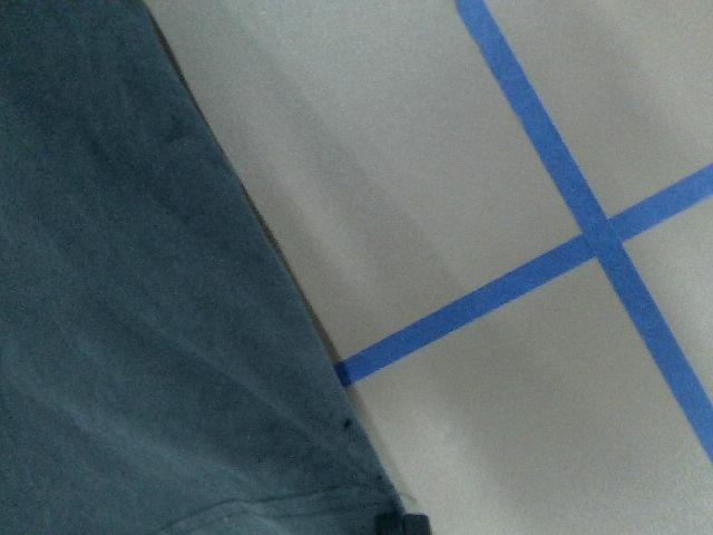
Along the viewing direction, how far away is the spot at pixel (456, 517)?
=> 20.1 cm
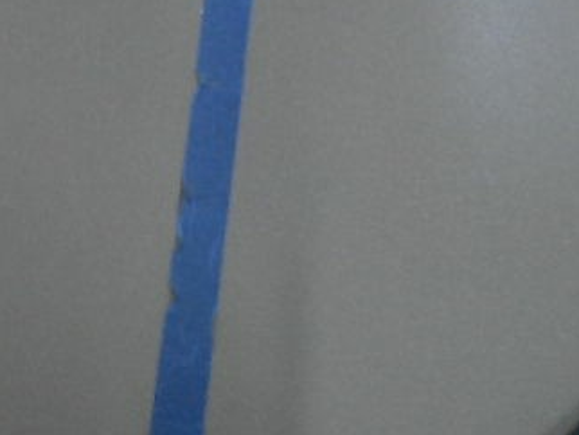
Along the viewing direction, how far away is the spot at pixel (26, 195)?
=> 16.1 cm
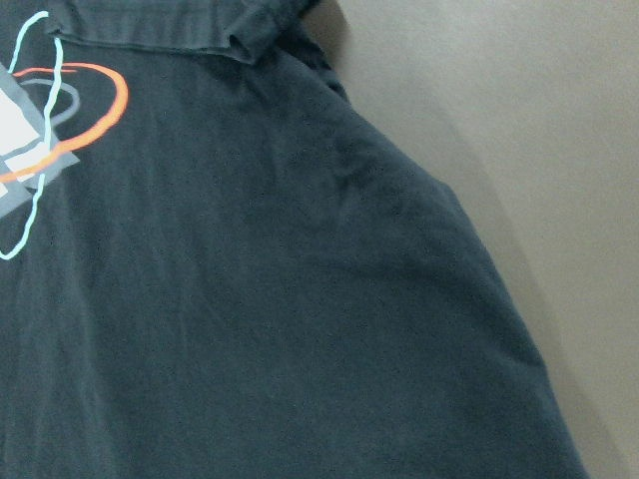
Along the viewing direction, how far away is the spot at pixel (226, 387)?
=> 25.0 cm
